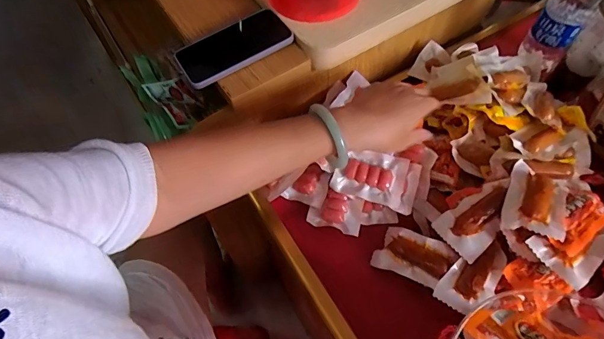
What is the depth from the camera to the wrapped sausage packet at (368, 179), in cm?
49.8
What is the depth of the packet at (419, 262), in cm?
46.2
